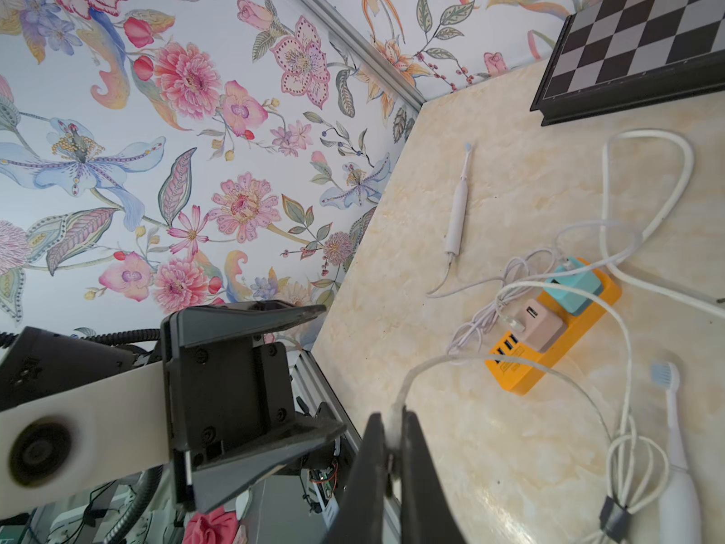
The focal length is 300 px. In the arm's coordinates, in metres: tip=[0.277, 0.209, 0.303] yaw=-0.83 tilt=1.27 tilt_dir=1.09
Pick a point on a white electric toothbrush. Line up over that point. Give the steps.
White electric toothbrush: pixel (678, 501)
Spot straight below the gripper: (652, 485)
Offset right in the image ≈ 0.015 m
Offset up in the image ≈ -0.010 m
Image right, in the arm's axes = (cos(yaw), sin(yaw)) = (cos(-0.83), sin(-0.83)) = (0.675, -0.738)
Image up, in the arm's axes = (-sin(yaw), cos(yaw)) = (0.738, 0.675)
Move = offset right × image right + offset up × image up = 0.015 × (0.675, -0.738) + (-0.010) × (0.738, 0.675) = (0.003, -0.018) m
New position = tip + move = (0.277, 0.209) + (0.003, -0.018) = (0.280, 0.191) m
Distance to move = √(0.003² + (-0.018)²) = 0.018 m
Already lined up (within 0.02 m)? 0.018 < 0.02, so yes
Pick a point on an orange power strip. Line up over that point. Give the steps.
Orange power strip: pixel (517, 376)
Spot straight below the gripper: (652, 485)
Offset right in the image ≈ -0.078 m
Offset up in the image ≈ 0.093 m
Image right, in the arm's axes = (cos(yaw), sin(yaw)) = (cos(-0.83), sin(-0.83)) = (0.675, -0.738)
Image up, in the arm's axes = (-sin(yaw), cos(yaw)) = (0.738, 0.675)
Move = offset right × image right + offset up × image up = -0.078 × (0.675, -0.738) + 0.093 × (0.738, 0.675) = (0.016, 0.120) m
New position = tip + move = (0.277, 0.209) + (0.016, 0.120) = (0.293, 0.329) m
Distance to move = √(0.016² + 0.120²) = 0.121 m
Already lined up (within 0.02 m)? 0.121 ≥ 0.02, so no
